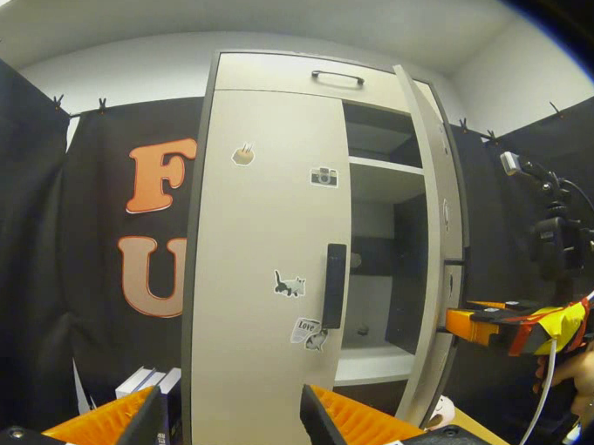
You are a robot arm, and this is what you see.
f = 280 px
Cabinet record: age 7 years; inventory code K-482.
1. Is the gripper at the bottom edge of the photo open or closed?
The gripper is open.
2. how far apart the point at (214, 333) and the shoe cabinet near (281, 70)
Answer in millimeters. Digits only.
612
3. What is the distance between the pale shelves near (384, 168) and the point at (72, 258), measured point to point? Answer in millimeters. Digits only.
1078
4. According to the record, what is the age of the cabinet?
The cabinet is 7 years old.
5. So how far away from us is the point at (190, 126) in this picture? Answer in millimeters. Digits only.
995
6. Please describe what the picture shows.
The picture shows a tall, pale cabinet decorated with stickers and standing before dark curtains, with orange letters on the left and gripper devices at the bottom and right.
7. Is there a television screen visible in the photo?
No, there is no television screen visible.
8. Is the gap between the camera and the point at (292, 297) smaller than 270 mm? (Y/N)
N
